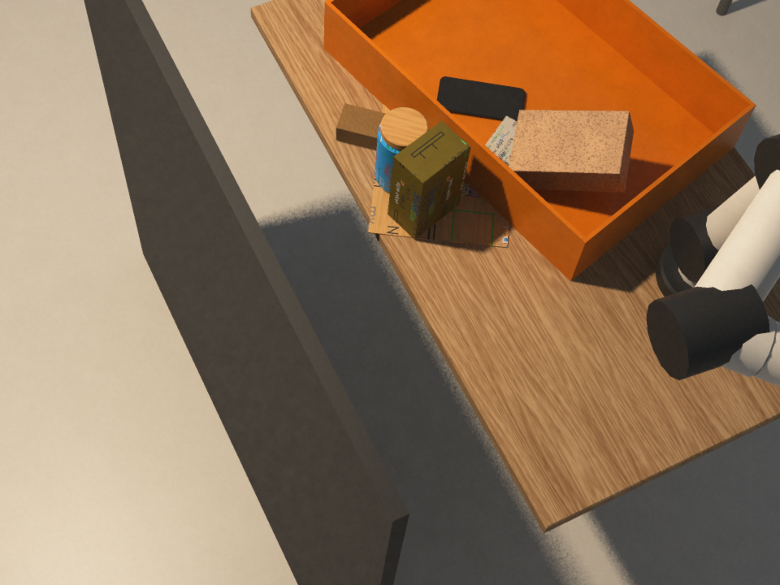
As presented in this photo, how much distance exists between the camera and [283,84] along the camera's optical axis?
2.97 metres

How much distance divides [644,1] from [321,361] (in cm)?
206.8

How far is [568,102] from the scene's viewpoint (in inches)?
84.11

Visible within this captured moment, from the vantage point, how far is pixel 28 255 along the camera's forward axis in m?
2.71

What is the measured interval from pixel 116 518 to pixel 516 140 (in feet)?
3.64

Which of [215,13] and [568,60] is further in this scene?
[215,13]

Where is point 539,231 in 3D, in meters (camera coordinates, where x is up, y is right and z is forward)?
(0.095, 0.234, 1.959)

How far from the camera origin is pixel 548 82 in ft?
7.07

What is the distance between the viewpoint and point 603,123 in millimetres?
1954

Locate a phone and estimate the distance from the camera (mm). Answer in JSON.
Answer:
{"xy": [480, 98], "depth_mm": 2119}

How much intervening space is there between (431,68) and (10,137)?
1.17 m

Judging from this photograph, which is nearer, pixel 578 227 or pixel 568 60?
pixel 578 227

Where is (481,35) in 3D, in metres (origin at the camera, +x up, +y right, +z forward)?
(0.452, 0.161, 2.195)

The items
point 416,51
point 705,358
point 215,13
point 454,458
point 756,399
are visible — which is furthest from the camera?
point 215,13

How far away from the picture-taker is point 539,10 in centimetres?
222.9

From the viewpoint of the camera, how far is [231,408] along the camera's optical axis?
2.31 meters

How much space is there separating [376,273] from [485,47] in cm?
70.9

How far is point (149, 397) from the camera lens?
257.5cm
